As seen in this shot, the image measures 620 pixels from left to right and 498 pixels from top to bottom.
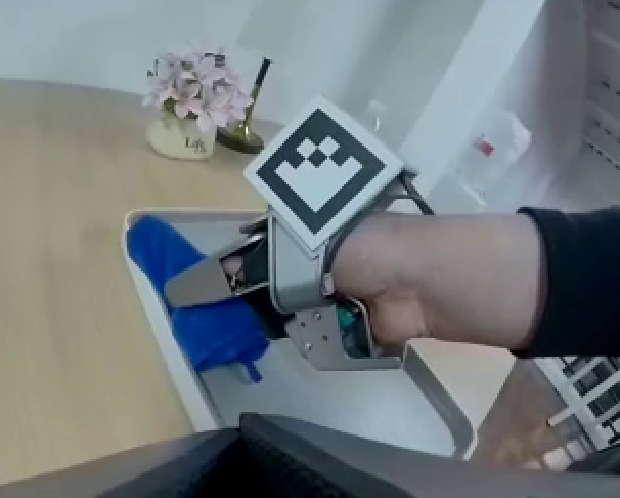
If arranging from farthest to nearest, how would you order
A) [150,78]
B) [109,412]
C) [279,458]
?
1. [150,78]
2. [109,412]
3. [279,458]

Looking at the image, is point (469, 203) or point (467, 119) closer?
point (467, 119)

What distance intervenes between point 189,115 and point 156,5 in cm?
47.7

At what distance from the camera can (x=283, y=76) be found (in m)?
0.99

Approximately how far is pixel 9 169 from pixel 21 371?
0.978 ft

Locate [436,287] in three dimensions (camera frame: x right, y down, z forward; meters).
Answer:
(0.069, 0.020, 0.167)

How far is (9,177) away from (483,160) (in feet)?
6.53

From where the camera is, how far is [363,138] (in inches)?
6.46

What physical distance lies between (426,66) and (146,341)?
1349mm

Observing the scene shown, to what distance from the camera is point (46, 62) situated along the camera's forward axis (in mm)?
509

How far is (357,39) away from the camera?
1067 millimetres

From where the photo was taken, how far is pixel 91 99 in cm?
55.5

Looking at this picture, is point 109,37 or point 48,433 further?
point 109,37

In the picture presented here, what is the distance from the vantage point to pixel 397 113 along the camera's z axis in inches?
48.74

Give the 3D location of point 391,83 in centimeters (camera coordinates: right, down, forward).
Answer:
(35.8, -68.3, 123.2)

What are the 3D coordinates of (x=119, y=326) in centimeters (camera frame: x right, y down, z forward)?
(-15.7, 6.5, 22.0)

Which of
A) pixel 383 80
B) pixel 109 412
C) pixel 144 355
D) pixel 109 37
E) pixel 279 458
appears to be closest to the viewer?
pixel 279 458

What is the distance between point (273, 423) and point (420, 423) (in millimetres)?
276

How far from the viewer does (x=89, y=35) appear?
0.54m

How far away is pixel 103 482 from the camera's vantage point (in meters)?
0.05

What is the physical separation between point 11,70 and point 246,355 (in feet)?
2.79

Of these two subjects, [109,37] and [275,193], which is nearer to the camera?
[275,193]

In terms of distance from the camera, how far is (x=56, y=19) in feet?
1.54
